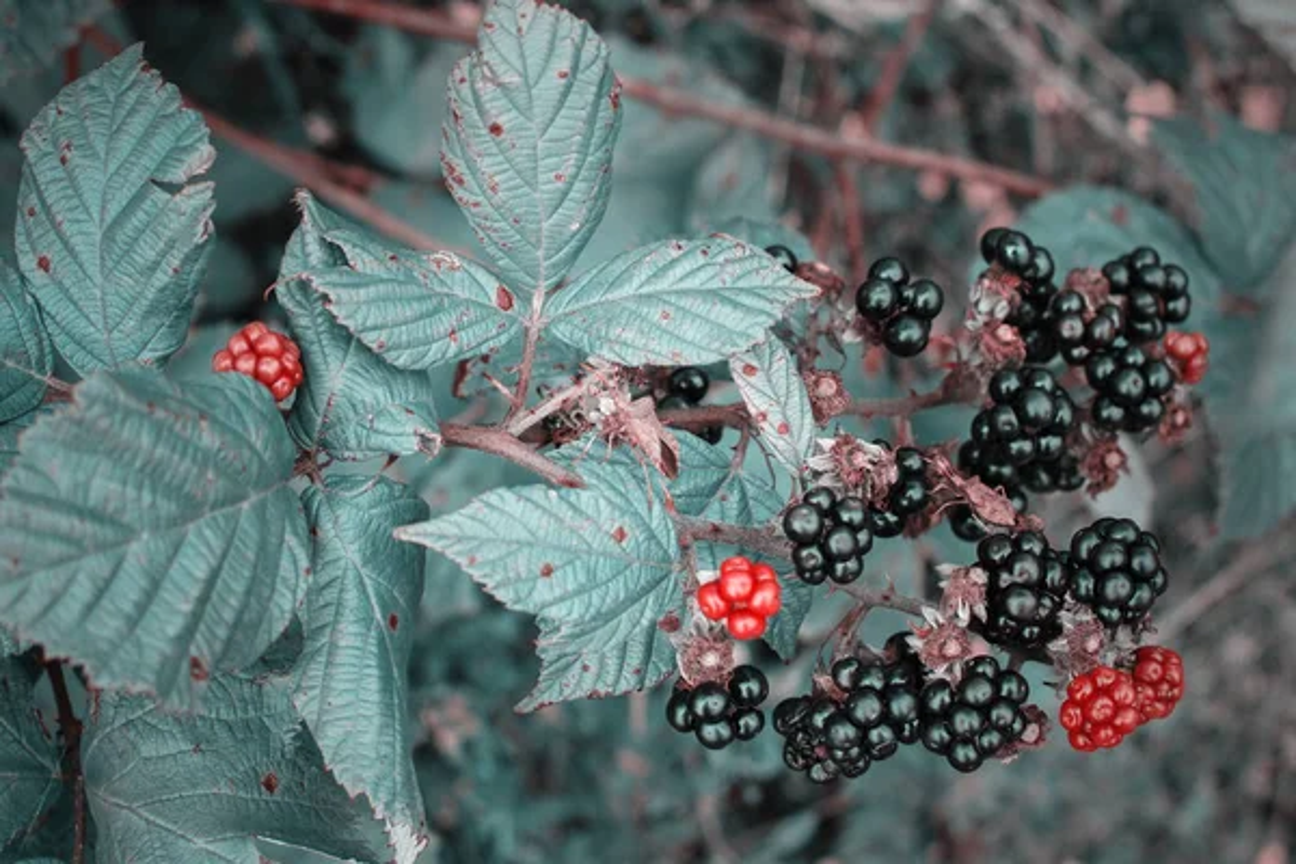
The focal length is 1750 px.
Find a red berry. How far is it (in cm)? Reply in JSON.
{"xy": [262, 359], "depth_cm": 25.2}
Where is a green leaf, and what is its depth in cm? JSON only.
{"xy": [363, 642], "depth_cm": 25.3}
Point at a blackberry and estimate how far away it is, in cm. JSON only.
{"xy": [852, 718], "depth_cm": 25.0}
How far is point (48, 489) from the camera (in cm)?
22.4
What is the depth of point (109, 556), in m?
0.226
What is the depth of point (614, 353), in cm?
25.6
